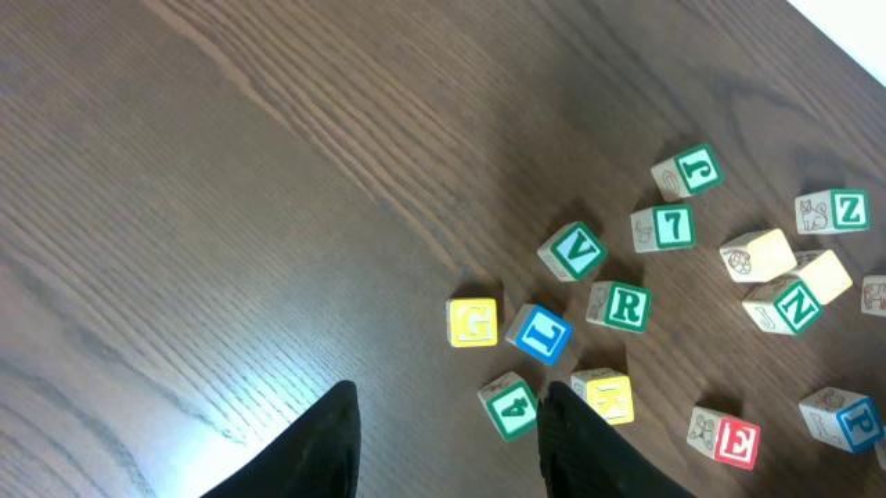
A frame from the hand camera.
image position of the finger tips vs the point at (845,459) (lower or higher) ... Higher
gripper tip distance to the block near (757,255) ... 12.3 inches
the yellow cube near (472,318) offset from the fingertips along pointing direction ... 6.7 inches
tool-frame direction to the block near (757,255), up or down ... Down
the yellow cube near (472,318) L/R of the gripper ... Right
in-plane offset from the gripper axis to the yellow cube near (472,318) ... Right 0.7 inches, down 3.8 inches
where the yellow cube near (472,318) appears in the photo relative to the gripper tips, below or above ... Above
